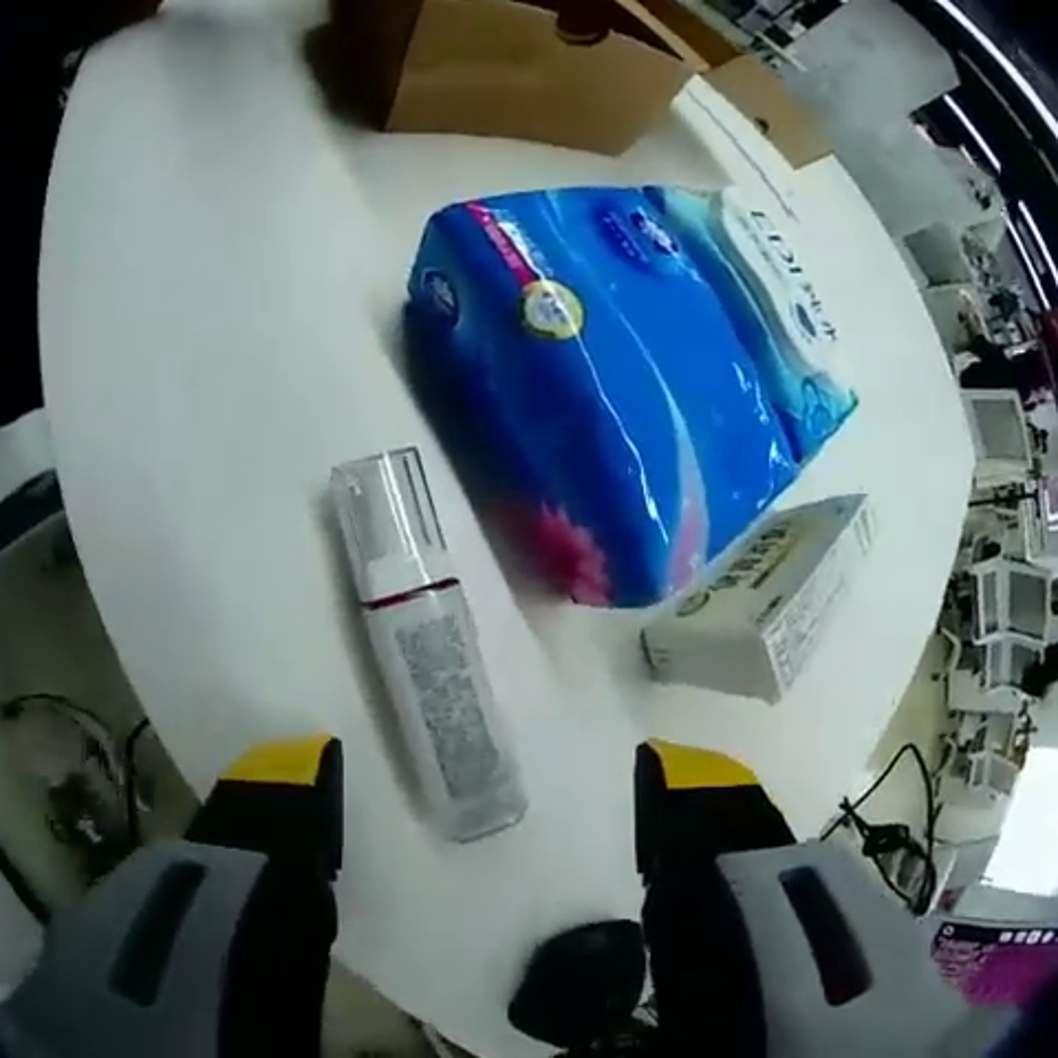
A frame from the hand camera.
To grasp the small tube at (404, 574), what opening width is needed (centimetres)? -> around 2.9cm
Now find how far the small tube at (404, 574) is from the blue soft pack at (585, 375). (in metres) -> around 0.072m
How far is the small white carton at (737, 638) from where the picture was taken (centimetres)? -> around 13.2cm
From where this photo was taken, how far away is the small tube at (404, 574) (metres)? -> around 0.124m
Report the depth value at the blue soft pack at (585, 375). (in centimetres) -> around 11.6cm
